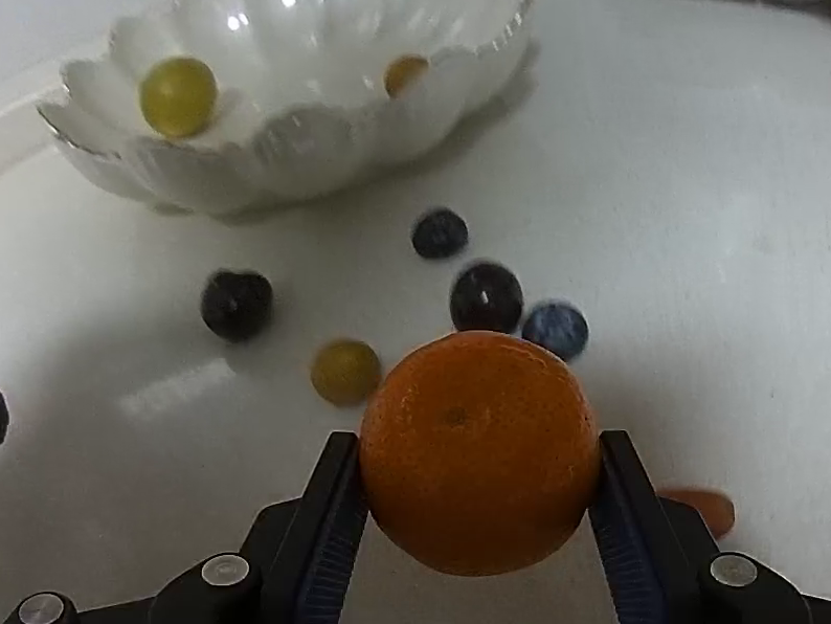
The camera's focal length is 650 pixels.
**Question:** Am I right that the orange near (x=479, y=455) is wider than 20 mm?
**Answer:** yes

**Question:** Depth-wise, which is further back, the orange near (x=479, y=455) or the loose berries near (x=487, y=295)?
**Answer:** loose berries

